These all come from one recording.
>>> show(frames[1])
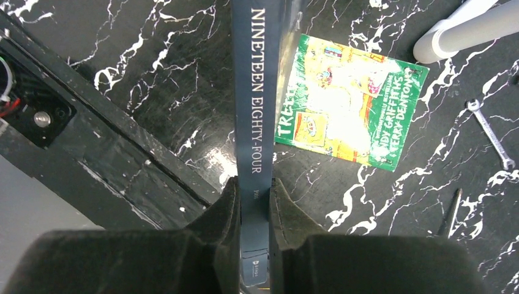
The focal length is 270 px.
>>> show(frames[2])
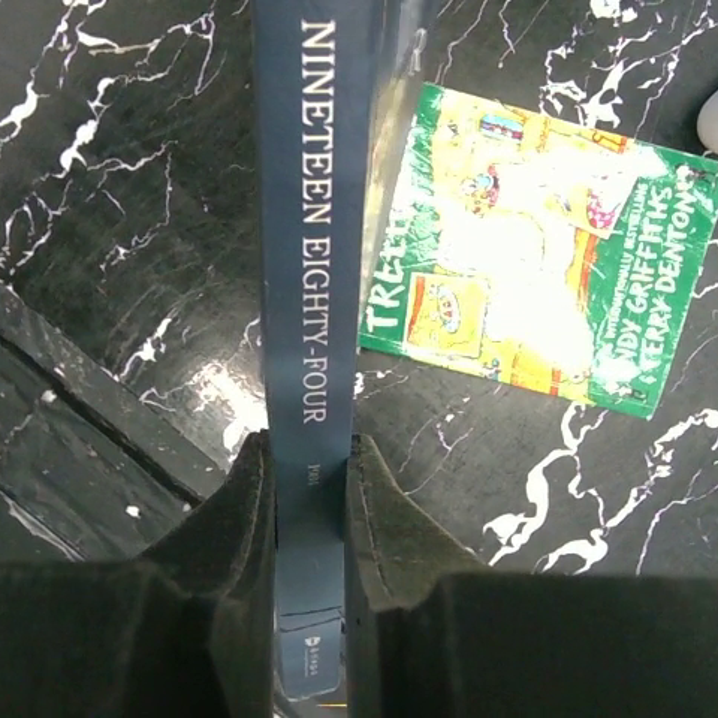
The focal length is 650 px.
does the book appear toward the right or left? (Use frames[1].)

right

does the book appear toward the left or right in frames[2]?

right

